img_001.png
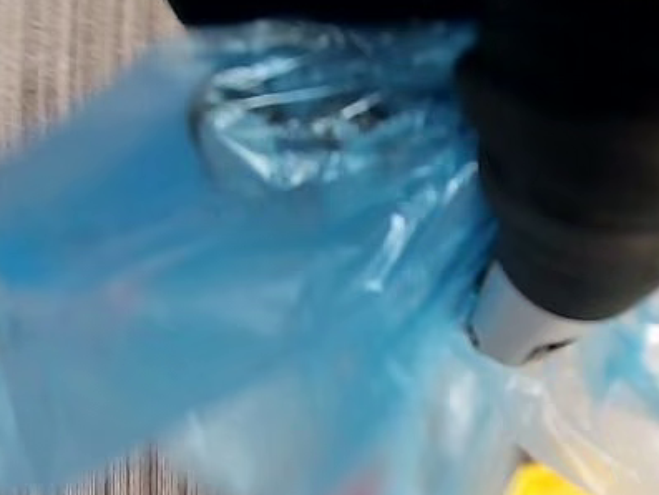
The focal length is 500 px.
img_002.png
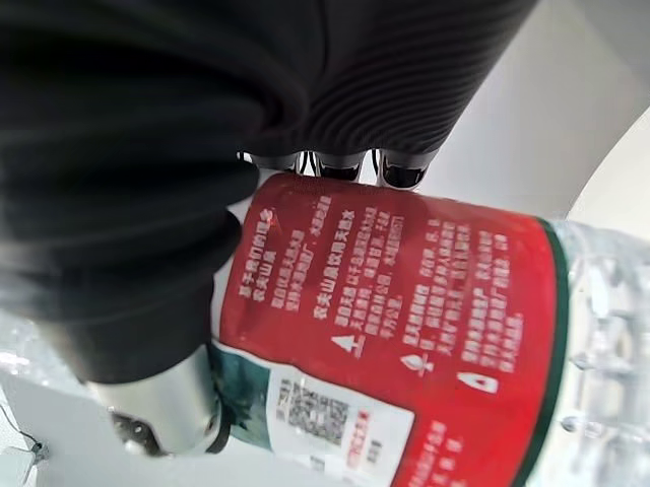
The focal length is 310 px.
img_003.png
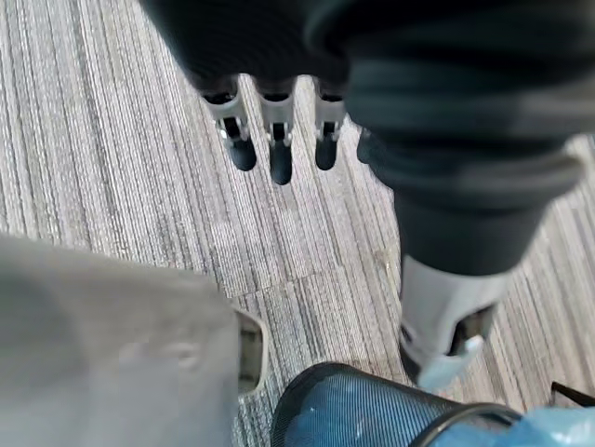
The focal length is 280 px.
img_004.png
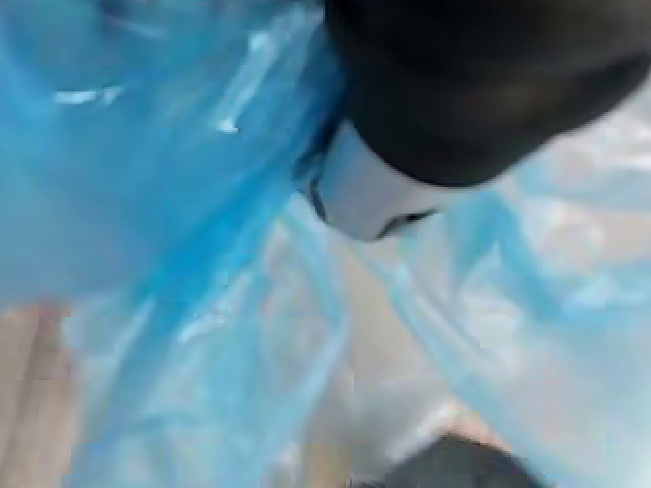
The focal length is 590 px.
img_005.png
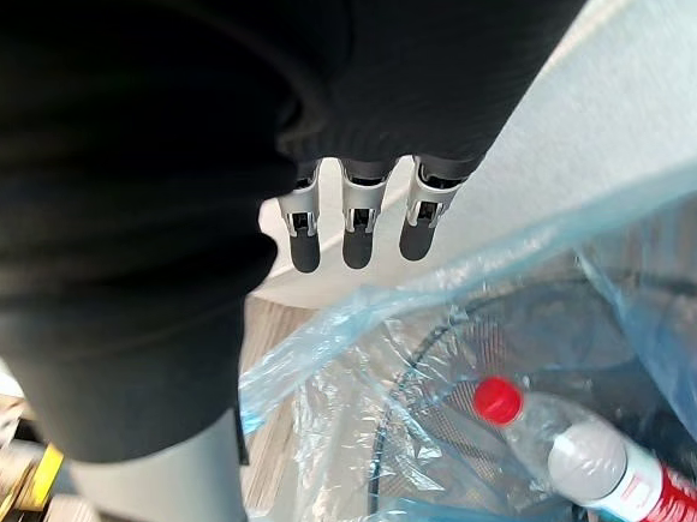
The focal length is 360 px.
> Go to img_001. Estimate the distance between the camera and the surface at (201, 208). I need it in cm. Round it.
10 cm
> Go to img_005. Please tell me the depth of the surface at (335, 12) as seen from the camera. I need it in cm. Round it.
5 cm
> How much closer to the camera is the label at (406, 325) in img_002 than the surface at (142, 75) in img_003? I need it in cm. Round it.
33 cm
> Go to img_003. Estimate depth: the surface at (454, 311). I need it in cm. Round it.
7 cm
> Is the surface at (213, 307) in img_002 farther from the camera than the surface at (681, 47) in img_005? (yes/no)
no
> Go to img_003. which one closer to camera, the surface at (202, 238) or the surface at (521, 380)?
the surface at (202, 238)
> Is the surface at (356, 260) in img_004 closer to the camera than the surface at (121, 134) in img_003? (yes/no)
yes
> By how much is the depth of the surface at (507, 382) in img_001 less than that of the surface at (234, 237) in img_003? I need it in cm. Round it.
28 cm
